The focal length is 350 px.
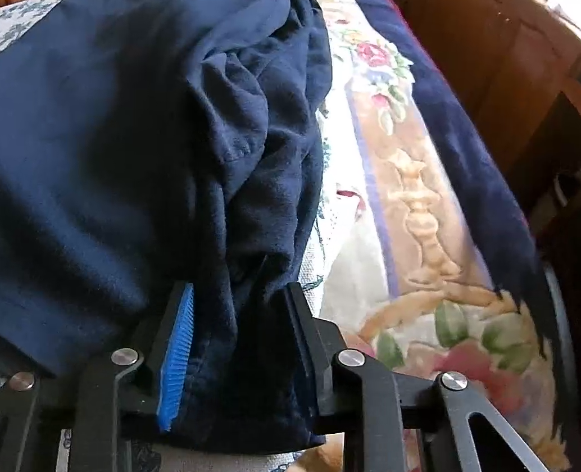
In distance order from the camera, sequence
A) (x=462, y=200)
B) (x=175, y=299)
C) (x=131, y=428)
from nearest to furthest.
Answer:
(x=131, y=428), (x=175, y=299), (x=462, y=200)

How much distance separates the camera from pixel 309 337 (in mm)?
87

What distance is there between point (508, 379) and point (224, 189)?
43.2 cm

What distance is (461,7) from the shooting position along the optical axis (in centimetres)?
112.0

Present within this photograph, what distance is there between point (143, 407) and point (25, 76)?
0.825 feet

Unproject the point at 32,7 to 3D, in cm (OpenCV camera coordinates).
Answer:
(-33.5, -30.5, 30.1)

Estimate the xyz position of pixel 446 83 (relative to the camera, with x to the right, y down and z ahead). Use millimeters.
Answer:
(377, -341, 712)

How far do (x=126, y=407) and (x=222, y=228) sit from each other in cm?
7.3

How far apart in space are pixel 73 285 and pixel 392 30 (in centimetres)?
101.9

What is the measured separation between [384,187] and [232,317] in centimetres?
43.2

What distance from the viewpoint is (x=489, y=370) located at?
0.366m

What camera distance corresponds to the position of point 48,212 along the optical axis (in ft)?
0.420

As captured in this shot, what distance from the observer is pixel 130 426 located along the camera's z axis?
61 millimetres

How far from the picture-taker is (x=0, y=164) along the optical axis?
128mm

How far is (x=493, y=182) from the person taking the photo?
1.702ft

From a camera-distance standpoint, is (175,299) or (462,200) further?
(462,200)

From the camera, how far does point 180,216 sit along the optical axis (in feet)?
0.436

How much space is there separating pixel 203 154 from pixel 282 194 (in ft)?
0.121

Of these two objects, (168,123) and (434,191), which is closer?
(168,123)

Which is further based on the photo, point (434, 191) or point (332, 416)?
point (434, 191)

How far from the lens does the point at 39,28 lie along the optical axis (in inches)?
8.81

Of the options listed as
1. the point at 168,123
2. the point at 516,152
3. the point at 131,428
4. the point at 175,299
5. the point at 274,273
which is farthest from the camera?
the point at 516,152

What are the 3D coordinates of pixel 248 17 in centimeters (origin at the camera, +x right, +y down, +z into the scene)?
(-2.3, -13.9, 19.3)
